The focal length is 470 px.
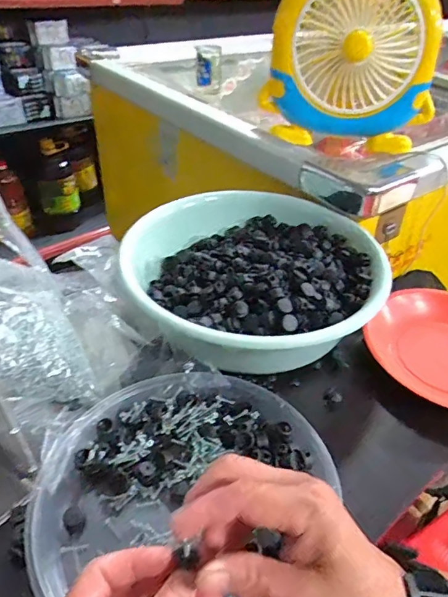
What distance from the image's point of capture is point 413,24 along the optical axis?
0.635m

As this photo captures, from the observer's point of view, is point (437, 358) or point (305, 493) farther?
point (437, 358)

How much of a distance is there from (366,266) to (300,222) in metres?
0.142

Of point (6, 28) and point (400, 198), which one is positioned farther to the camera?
point (6, 28)

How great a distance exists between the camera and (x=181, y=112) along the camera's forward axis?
85.4 cm

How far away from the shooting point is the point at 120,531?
0.382 meters

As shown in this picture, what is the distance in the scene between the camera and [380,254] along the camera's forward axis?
0.542m

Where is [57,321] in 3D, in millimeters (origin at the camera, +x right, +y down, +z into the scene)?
(-160, 21, 458)

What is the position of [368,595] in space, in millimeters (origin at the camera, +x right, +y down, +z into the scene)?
(73, 149, 239)

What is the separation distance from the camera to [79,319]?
19.83 inches

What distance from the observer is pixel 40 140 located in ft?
5.801

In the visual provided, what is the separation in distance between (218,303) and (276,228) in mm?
193

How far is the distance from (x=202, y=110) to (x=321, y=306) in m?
0.495

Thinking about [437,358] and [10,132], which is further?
[10,132]

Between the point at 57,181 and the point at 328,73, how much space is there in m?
1.455

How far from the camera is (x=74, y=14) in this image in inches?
67.74

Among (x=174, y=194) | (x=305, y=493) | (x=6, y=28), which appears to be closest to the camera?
(x=305, y=493)

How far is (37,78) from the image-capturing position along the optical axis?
1.718m

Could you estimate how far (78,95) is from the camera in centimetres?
176.9

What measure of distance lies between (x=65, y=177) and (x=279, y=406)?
169.1cm

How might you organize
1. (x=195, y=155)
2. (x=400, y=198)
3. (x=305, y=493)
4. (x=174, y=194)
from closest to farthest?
(x=305, y=493) < (x=400, y=198) < (x=195, y=155) < (x=174, y=194)

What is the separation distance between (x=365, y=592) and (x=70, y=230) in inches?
75.89

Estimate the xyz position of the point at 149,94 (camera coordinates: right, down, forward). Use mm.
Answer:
(-148, -408, 921)
